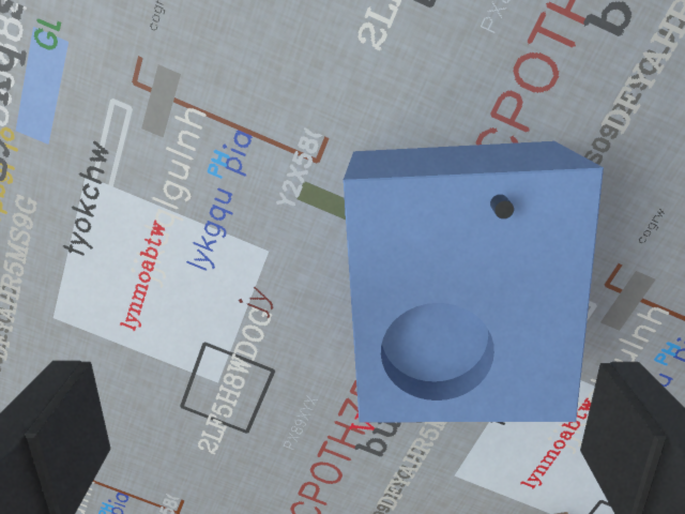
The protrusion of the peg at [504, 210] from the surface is 0.7 cm.
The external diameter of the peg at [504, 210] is 0.5 cm.
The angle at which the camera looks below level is 68 deg.
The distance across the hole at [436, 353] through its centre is 3.5 cm.
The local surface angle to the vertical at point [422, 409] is 90 deg.
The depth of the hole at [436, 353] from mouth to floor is 1.1 cm.
